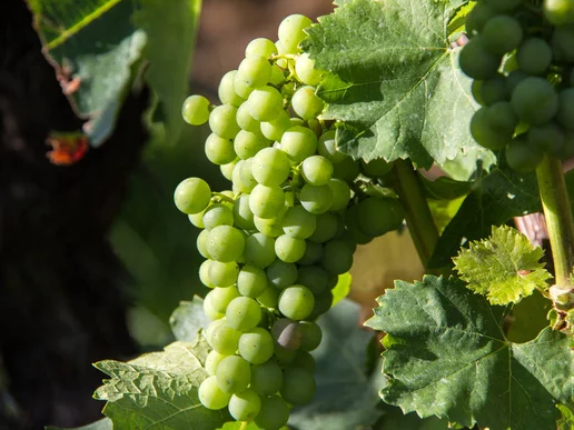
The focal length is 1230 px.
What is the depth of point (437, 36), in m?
0.438
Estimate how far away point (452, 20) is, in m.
0.444
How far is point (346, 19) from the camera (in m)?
0.437
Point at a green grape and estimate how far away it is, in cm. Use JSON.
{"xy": [535, 100], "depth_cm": 37.0}
